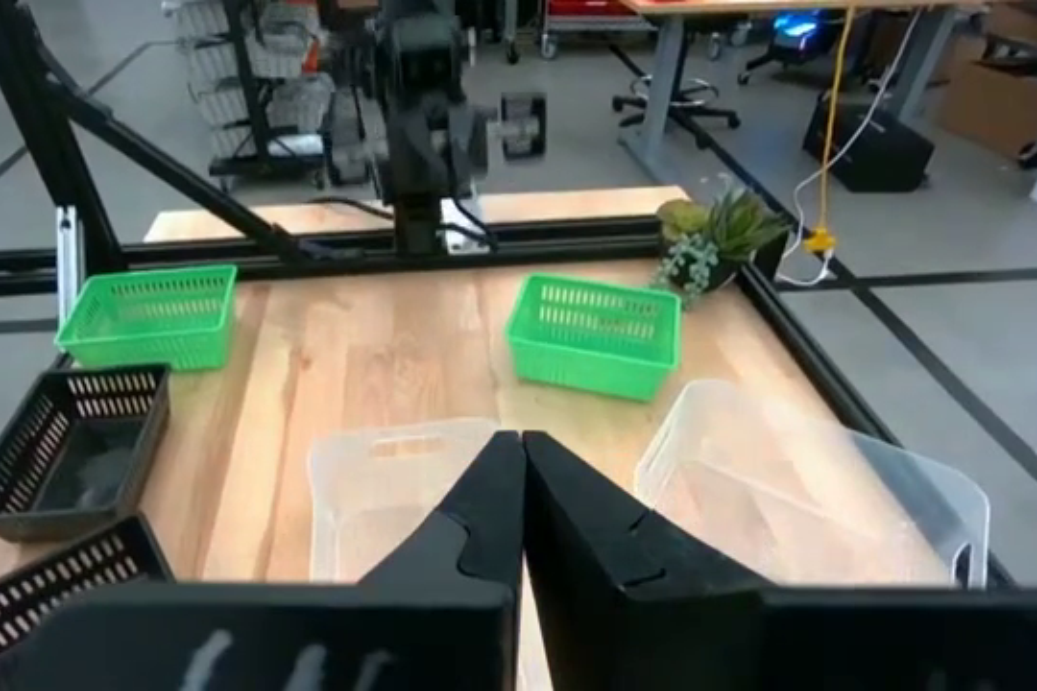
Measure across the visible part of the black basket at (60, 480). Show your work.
True size: about 14.7 cm
Opposite edges: (33, 541), (94, 371)
Apparent size = sqrt((94 - 33)^2 + (541 - 371)^2) = 181 px
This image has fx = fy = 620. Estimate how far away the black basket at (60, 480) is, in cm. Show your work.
Depth = focal length * true size / apparent size = 620 * 14.7 / 181 = 50.4 cm
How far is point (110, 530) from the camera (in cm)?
40.5
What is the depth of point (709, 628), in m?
0.042
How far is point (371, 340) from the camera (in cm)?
62.7
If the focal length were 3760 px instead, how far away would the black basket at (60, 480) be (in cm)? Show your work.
Depth = focal length * true size / apparent size = 3760 * 14.7 / 181 = 305.4 cm
